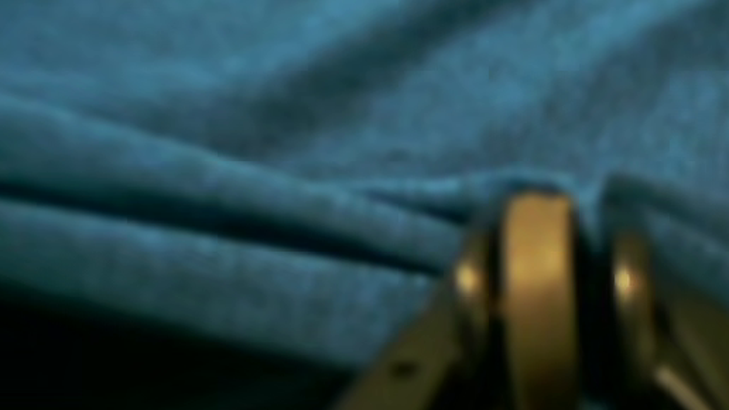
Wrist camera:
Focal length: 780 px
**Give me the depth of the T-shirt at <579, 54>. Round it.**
~19 centimeters

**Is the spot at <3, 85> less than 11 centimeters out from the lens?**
no

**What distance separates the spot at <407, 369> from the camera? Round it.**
~9 centimeters

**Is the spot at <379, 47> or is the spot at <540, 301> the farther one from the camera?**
the spot at <379, 47>

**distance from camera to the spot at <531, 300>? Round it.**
~9 centimeters

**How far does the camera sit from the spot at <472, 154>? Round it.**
~19 centimeters

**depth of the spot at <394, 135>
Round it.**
~19 centimeters

